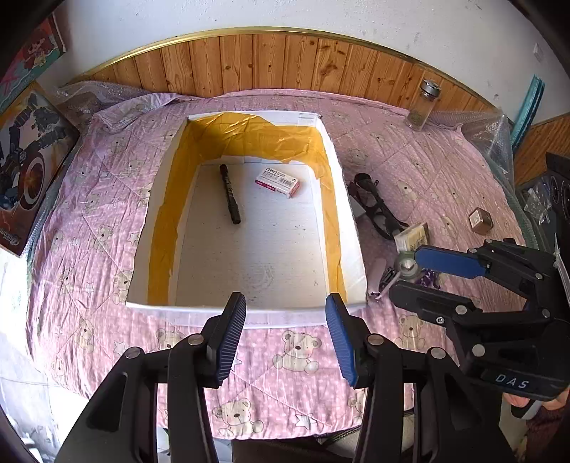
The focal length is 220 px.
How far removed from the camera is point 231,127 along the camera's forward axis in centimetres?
33.3

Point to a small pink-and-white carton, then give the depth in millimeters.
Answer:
(277, 182), 373 millimeters

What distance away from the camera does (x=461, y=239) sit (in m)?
0.374

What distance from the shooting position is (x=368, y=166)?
440mm

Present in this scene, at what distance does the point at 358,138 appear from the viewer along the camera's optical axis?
0.490 meters

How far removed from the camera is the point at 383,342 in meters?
0.072

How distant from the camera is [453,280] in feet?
1.100

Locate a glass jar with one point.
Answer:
[422,105]

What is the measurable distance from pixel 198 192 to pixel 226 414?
358mm

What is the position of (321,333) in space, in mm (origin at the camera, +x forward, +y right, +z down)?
(279, 49, 128)

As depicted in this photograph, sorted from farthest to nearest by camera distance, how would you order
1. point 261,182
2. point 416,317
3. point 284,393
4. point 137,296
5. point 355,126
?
point 355,126, point 261,182, point 416,317, point 284,393, point 137,296

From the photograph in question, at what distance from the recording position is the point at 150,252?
220 mm

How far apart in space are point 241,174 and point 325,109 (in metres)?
0.352

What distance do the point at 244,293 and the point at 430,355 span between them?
0.858 feet

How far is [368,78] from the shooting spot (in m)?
0.526

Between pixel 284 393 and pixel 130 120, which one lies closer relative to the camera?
pixel 284 393

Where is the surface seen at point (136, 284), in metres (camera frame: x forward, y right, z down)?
(0.183, -0.152, 0.045)

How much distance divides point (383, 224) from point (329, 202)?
137mm

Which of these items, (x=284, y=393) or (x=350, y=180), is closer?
(x=284, y=393)

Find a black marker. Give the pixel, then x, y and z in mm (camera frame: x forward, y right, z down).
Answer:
(230, 193), at (359, -93, -78)
